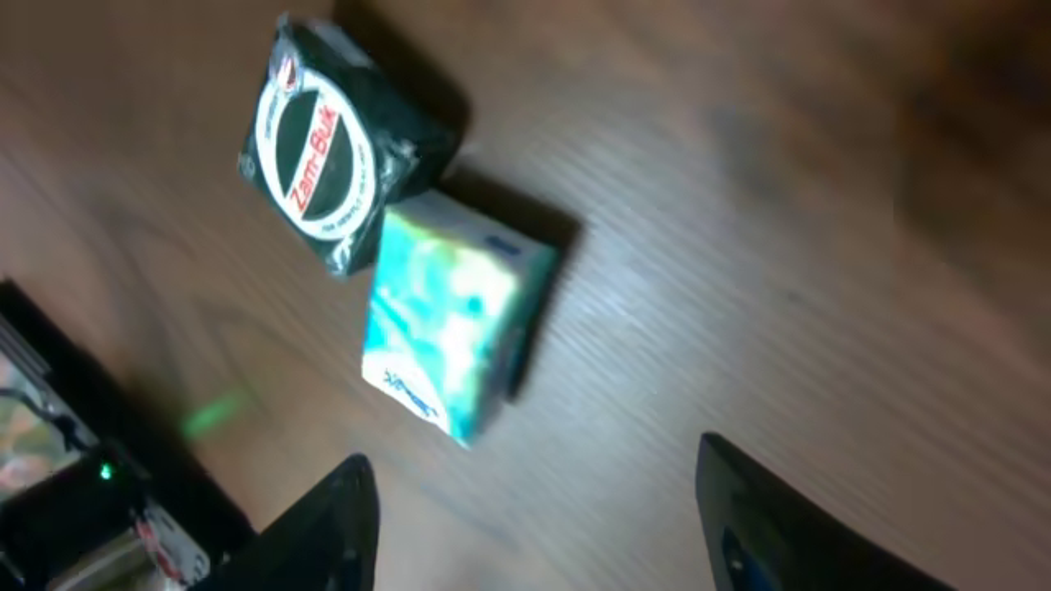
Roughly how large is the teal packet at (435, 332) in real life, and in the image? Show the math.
True size ~ 7.4 cm
Edges: (408, 408), (479, 213)
Size in the image = sqrt((479 - 408)**2 + (408 - 213)**2) = 208 px
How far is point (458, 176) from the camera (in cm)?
18.0
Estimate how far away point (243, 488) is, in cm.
35.8
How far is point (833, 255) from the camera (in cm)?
13.3
